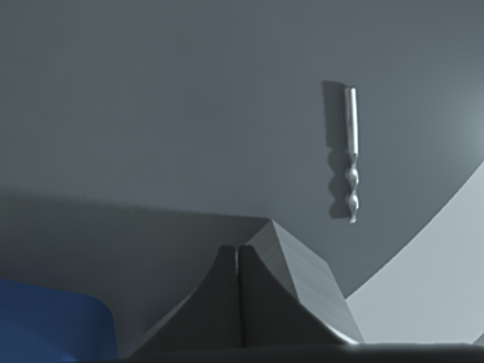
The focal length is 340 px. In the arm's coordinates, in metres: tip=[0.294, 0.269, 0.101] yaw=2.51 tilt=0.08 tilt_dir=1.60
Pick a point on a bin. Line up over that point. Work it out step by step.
Bin: at (3, 332)
Where the gripper would land: (226, 191)
Error right in the picture ≈ -0.107 m
Error up in the picture ≈ -0.056 m
Picture right, in the arm's axes = (cos(yaw), sin(yaw)) = (cos(2.51), sin(2.51)) = (-0.807, 0.590)
Picture up, in the arm's axes = (-sin(yaw), cos(yaw)) = (-0.590, -0.807)
Move = error right × picture right + error up × picture up = -0.107 × (-0.807, 0.590) + (-0.056) × (-0.590, -0.807) = (0.119, -0.018) m
Target = tip + move = (0.294, 0.269) + (0.119, -0.018) = (0.413, 0.251) m
Length of the move = √(0.119² + (-0.018)²) = 0.120 m
Already lined up (within 0.02 m)? 0.120 ≥ 0.02, so no
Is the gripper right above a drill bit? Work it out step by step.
Drill bit: at (351, 147)
Where the gripper would land: (226, 191)
Error right in the picture ≈ 0.052 m
Error up in the picture ≈ 0.020 m
Picture right, in the arm's axes = (cos(yaw), sin(yaw)) = (cos(2.51), sin(2.51)) = (-0.807, 0.590)
Picture up, in the arm's axes = (-sin(yaw), cos(yaw)) = (-0.590, -0.807)
Move = error right × picture right + error up × picture up = 0.052 × (-0.807, 0.590) + 0.020 × (-0.590, -0.807) = (-0.054, 0.015) m
Target = tip + move = (0.294, 0.269) + (-0.054, 0.015) = (0.240, 0.284) m
Length of the move = √((-0.054)² + 0.015²) = 0.056 m
Lined up (within 0.02 m)? 0.056 ≥ 0.02, so no
